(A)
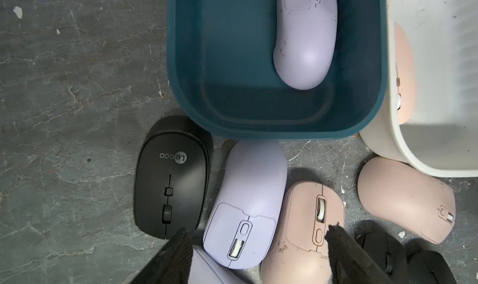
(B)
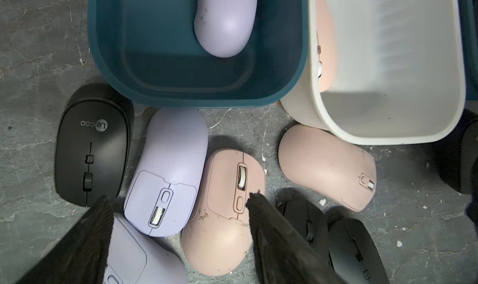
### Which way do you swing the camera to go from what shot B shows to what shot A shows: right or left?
Left.

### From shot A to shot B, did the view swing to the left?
No.

